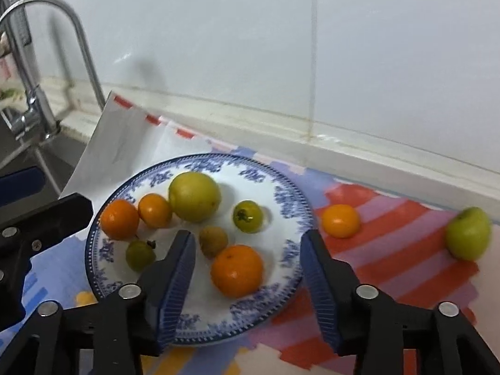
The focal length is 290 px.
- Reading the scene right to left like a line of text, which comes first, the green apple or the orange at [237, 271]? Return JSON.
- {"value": "the green apple"}
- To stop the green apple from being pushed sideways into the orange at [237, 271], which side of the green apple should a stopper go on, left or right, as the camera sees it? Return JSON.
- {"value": "left"}
